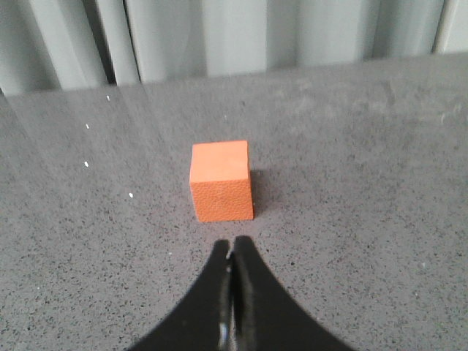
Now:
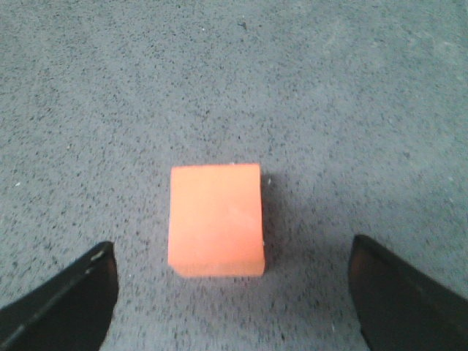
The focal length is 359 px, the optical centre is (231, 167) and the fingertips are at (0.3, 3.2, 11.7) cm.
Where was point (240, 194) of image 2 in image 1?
[235, 152]
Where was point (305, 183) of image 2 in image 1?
[283, 173]
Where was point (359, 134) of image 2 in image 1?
[319, 148]
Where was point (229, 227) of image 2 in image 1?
[227, 165]
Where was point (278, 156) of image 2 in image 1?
[265, 161]
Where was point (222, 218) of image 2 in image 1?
[223, 162]
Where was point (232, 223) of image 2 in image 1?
[229, 164]
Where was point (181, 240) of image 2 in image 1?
[198, 172]
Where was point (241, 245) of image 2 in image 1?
[234, 173]
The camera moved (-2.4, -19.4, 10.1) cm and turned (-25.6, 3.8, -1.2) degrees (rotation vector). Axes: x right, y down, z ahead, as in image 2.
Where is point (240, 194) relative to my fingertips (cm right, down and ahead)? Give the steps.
Same point in image 1: (235, 152)
Lens distortion: small
With the camera's turn undone = (235, 152) rotated by (25.6, -3.8, 1.2) degrees = (212, -24)
Parallax in y = -24 − 194 = -218 px
Pixels from centre = -24 − 167 = -191 px
Depth = (focal length × move down − pixels from centre × move ahead) / parallax = (359 × (-19.4) − (-191) × 10.1) / (-218) = (-6964.6 − (-1929.1)) / (-218) = -5035.5 / (-218) = 23.1 cm
Right of the camera = (x − centre x) × depth / focal length = (240 − 231) × 23.1 / 359 = 0.6 cm
Down from the camera = (y − centre y) × depth / focal length = (194 − 167) × 23.1 / 359 = 1.7 cm
From the fingertips = (right, down, depth) − fingertips = (0.6, 1.7, 23.1) − (0.3, 3.2, 11.7) = (0.3, -1.5, 11.4) cm
Is that point where the fingertips would close? no
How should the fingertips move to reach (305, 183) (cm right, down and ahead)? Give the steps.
Same point in image 1: (283, 173)
Lens distortion: small
With the camera's turn undone = (283, 173) rotated by (25.6, -3.8, 1.2) degrees = (264, 4)
Parallax in y = 4 − 183 = -179 px
Pixels from centre = 4 − 167 = -163 px
Depth = (focal length × move down − pixels from centre × move ahead) / parallax = (359 × (-19.4) − (-163) × 10.1) / (-179) = (-6964.6 − (-1646.3)) / (-179) = -5318.3 / (-179) = 29.7 cm
Right of the camera = (x − centre x) × depth / focal length = (305 − 231) × 29.7 / 359 = 6.1 cm
Down from the camera = (y − centre y) × depth / focal length = (183 − 167) × 29.7 / 359 = 1.3 cm
From the fingertips = (right, down, depth) − fingertips = (6.1, 1.3, 29.7) − (0.3, 3.2, 11.7) = (5.8, -1.9, 18.0) cm
Is that point where the fingertips would close? no
